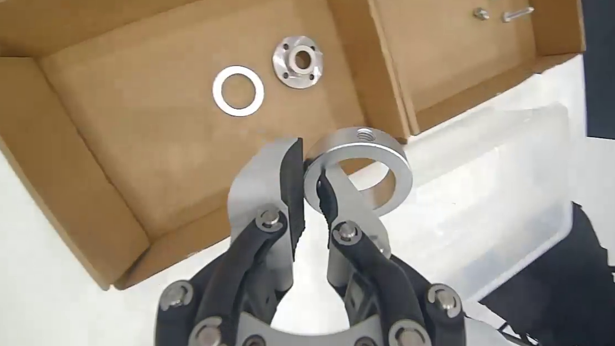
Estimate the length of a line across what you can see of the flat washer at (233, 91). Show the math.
Physical size ≈ 5.2 cm
Opposite edges: (211, 91), (264, 91)
Size in the image = 264 − 211 = 53 px
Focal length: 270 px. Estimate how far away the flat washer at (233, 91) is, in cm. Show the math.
Depth = focal length × physical size / size in the image = 270 × 5.2 / 53 = 26.5 cm
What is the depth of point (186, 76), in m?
0.265
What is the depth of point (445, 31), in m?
0.347
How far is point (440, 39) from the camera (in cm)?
34.7
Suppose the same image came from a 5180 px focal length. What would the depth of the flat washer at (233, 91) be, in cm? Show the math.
Depth = focal length × physical size / size in the image = 5180 × 5.2 / 53 = 508.2 cm
